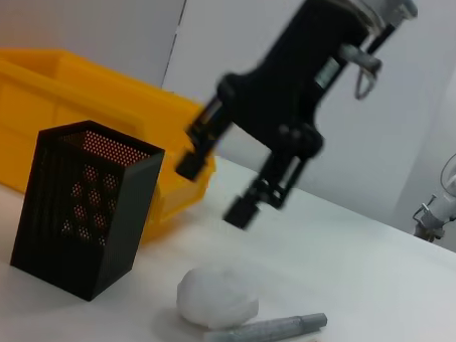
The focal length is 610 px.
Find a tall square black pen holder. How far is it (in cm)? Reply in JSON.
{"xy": [94, 176], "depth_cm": 43.8}
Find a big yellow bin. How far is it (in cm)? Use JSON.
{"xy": [33, 91], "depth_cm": 56.5}
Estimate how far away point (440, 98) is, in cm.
86.1
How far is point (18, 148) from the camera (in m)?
0.592
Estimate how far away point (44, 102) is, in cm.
56.4
